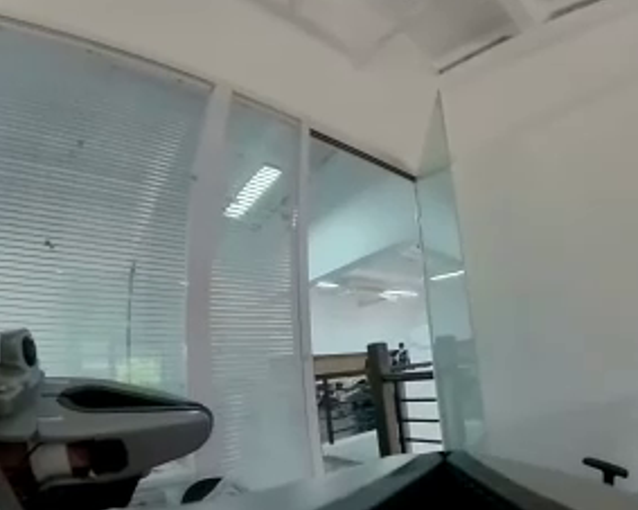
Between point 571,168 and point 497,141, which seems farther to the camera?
point 497,141

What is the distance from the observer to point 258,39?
5.516ft

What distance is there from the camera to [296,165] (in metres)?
1.627

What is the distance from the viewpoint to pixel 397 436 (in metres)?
2.594

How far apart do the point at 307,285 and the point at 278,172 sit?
20.03 inches

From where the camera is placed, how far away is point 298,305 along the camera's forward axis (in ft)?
4.694

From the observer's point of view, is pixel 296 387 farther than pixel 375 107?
No

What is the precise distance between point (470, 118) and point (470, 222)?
33.20 inches

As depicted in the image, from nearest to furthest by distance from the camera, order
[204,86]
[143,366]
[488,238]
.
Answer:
[143,366]
[204,86]
[488,238]

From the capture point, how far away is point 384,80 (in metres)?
2.237

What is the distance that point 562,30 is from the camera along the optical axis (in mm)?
1734

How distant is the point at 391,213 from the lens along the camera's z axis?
196.5cm

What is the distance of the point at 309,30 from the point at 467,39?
4.796 ft

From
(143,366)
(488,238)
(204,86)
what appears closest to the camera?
(143,366)

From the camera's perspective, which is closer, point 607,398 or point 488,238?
point 607,398

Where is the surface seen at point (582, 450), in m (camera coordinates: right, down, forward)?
(1.250, 1.006, 1.183)

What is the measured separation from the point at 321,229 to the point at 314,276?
9.33 inches

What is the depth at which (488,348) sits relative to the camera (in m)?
1.773

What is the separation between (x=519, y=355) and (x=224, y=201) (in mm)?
1649

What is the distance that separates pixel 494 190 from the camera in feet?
6.400

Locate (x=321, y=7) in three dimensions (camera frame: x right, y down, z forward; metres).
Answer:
(-0.083, -1.426, 1.851)

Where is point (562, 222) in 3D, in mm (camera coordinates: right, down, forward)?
(1298, -212, 1531)

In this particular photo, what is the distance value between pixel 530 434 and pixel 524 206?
135.0 cm
